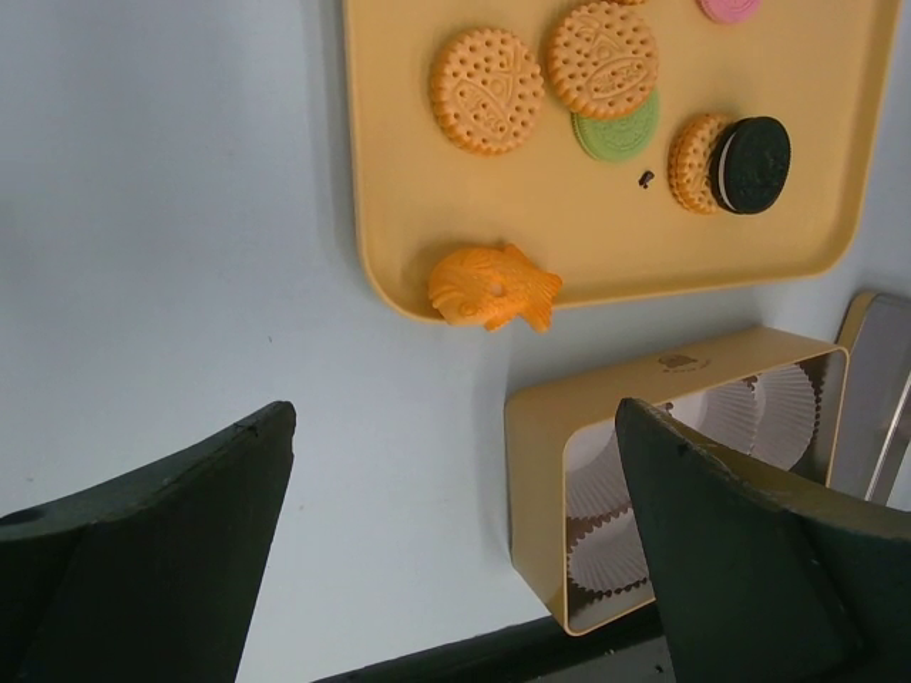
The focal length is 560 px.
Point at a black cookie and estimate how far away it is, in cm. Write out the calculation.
Position in the image: (750, 162)
Edge pixels: (750, 118), (750, 214)
Size in pixels = 214 − 118 = 96 px
True size ≈ 4.5 cm
Distance = focal length × true size ÷ size in pixels = 560 × 4.5 ÷ 96 = 26.2 cm
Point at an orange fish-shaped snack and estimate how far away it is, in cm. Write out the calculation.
Position in the image: (481, 285)
Edge pixels: (494, 330), (496, 249)
Size in pixels = √((496 − 494)² + (330 − 249)²) = 81 px
True size ≈ 3.4 cm
Distance = focal length × true size ÷ size in pixels = 560 × 3.4 ÷ 81 = 23.5 cm
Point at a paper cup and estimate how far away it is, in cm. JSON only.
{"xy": [786, 394], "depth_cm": 33.4}
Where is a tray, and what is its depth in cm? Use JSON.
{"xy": [807, 63], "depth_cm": 29.7}
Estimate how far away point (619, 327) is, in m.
0.29
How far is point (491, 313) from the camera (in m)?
0.22
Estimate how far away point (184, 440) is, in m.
0.21
